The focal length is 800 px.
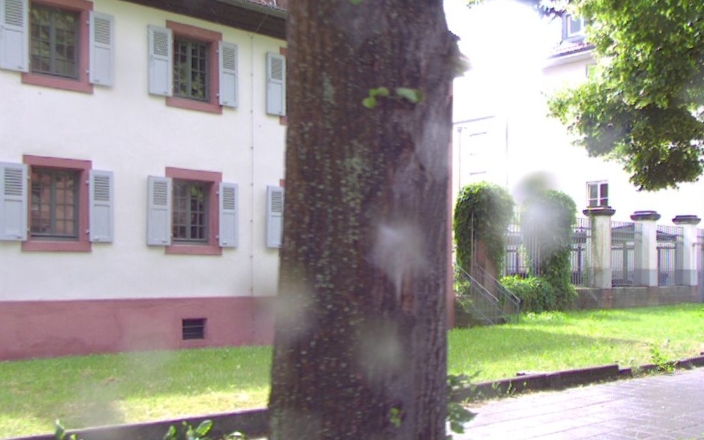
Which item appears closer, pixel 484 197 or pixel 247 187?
pixel 247 187

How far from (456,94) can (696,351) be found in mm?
13478

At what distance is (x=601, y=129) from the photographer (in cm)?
1524

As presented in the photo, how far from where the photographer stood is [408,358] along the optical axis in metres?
12.4

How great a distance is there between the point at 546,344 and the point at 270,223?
6.73 m

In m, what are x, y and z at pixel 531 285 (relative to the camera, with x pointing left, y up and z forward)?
(-5.54, -1.96, 25.15)

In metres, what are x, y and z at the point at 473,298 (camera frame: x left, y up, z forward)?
(-3.40, -2.13, 22.74)

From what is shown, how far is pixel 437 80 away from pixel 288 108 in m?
16.6

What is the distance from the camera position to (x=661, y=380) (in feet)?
34.9

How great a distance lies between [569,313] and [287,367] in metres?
13.8

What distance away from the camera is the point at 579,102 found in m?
15.4

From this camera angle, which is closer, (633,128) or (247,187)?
(633,128)

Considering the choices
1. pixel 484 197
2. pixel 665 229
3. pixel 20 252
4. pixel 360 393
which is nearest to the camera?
pixel 360 393

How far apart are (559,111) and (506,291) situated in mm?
9631

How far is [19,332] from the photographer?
14.1 meters

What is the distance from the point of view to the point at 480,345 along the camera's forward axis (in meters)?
15.2

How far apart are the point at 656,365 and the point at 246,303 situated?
29.6ft

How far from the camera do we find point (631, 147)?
52.5ft

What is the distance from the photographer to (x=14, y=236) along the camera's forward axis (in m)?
14.1

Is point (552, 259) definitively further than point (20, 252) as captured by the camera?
Yes

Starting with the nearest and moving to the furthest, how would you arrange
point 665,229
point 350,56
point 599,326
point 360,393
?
point 350,56
point 360,393
point 599,326
point 665,229

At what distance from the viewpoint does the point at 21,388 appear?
9.06m

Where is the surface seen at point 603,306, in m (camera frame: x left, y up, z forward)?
(-8.62, -2.88, 28.14)
